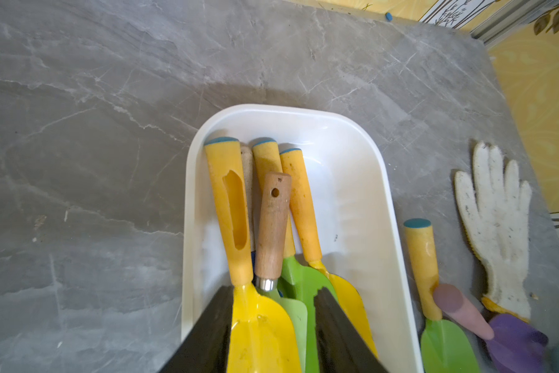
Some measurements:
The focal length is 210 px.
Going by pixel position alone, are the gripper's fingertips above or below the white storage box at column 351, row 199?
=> In the 2D image, the gripper's fingertips are below the white storage box at column 351, row 199.
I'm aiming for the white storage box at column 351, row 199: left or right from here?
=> Easy: right.
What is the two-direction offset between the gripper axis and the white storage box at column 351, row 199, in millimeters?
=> The gripper should go 84 mm right and 24 mm down.
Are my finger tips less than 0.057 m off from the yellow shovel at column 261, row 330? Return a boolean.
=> false
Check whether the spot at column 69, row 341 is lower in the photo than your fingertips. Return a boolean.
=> True.
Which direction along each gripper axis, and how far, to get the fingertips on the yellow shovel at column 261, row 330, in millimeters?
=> Measured from the fingertips in gripper coordinates, the yellow shovel at column 261, row 330 lies 6 mm left, 83 mm down and 33 mm forward.
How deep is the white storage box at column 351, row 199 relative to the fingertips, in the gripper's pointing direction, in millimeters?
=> About 119 mm along the axis.
